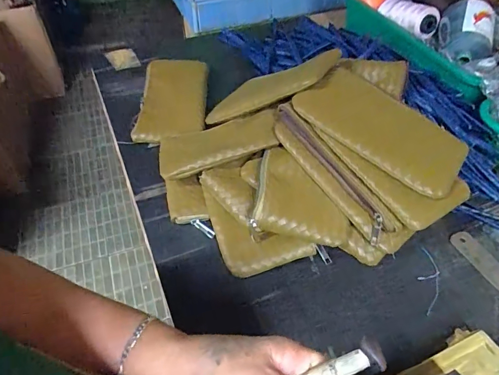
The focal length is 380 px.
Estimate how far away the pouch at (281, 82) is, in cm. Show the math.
Endpoints: (207, 115), (341, 56)
True size ≈ 21.4 cm
Apparent size = √((341 − 207)² + (115 − 56)²) = 146 px
Distance = focal length × true size / apparent size = 380 × 21.4 / 146 = 55.7 cm
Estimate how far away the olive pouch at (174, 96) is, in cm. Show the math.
Endpoints: (158, 59), (158, 143)
True size ≈ 14.1 cm
Apparent size = 143 − 59 = 84 px
Distance = focal length × true size / apparent size = 380 × 14.1 / 84 = 63.8 cm
